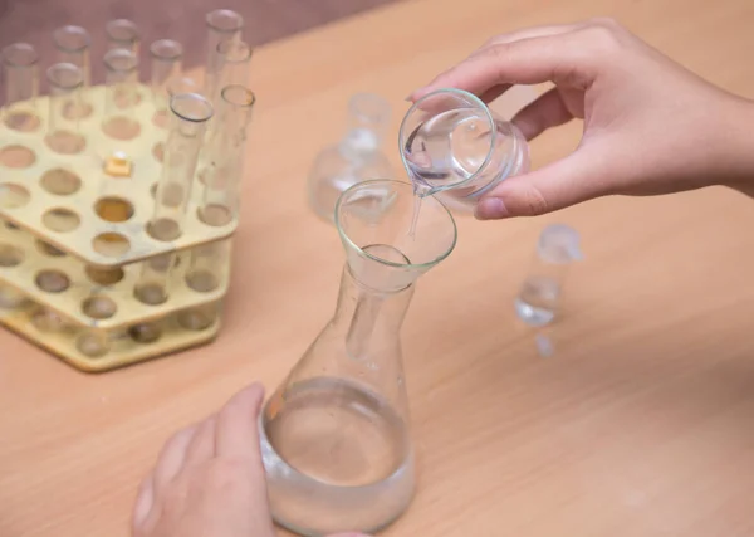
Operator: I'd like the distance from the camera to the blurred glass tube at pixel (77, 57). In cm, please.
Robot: 91.0 centimetres
